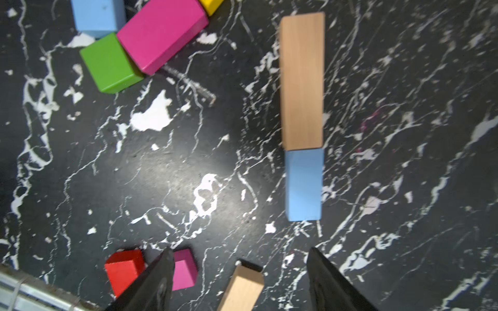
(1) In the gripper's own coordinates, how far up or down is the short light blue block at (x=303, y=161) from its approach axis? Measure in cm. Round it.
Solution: 2 centimetres up
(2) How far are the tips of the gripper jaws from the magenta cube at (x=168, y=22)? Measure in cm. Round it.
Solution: 15 centimetres
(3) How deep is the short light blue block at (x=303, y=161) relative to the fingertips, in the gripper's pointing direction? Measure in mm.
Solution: 66 millimetres
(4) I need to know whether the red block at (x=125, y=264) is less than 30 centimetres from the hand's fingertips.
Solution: yep
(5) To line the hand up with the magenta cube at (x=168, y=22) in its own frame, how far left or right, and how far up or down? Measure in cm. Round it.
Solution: 5 centimetres left, then 11 centimetres up
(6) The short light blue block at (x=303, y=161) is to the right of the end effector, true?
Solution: yep
